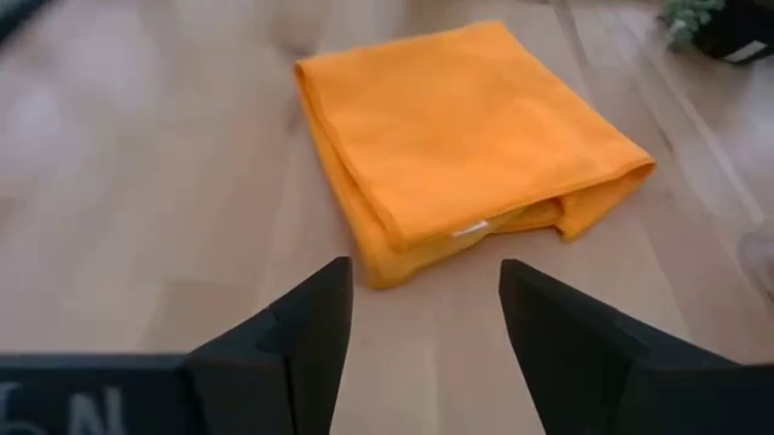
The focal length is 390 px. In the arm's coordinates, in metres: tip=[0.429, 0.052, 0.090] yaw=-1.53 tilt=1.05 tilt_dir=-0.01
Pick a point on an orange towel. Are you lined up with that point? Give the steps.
Orange towel: at (468, 152)
Going straight down, the gripper lands at: (394, 388)
Gap right in the image ≈ 0.047 m
Gap up in the image ≈ 0.137 m
Image right, in the arm's axes = (cos(yaw), sin(yaw)) = (cos(-1.53), sin(-1.53)) = (0.041, -0.999)
Image up, in the arm's axes = (-sin(yaw), cos(yaw)) = (0.999, 0.041)
Move = gap right * image right + gap up * image up = 0.047 * (0.041, -0.999) + 0.137 * (0.999, 0.041) = (0.139, -0.041) m
Target = tip + move = (0.429, 0.052) + (0.139, -0.041) = (0.568, 0.011) m
Distance to move = sqrt(0.139^2 + (-0.041)^2) = 0.145 m
Lined up (within 0.02 m)? 0.145 >= 0.02, so no
